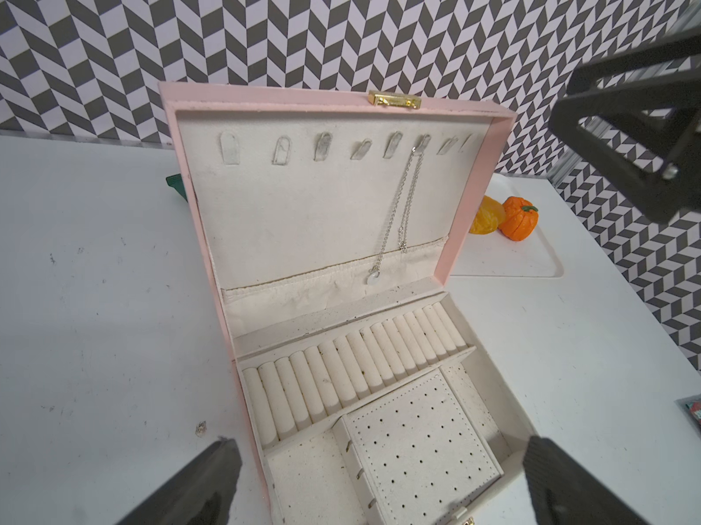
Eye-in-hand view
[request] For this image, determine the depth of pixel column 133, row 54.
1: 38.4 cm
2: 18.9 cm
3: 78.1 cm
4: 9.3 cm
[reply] 1: 38.4 cm
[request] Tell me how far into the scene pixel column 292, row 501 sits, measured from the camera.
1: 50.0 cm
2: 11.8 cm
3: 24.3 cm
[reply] 3: 24.3 cm
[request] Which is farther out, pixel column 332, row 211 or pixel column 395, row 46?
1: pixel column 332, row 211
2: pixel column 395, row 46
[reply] 2: pixel column 395, row 46
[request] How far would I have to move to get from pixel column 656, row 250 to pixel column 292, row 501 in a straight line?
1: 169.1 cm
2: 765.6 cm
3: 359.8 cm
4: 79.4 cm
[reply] 4: 79.4 cm
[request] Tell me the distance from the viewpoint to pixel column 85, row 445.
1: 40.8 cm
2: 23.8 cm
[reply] 2: 23.8 cm
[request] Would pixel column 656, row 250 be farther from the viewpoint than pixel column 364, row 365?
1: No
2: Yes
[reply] 2: Yes
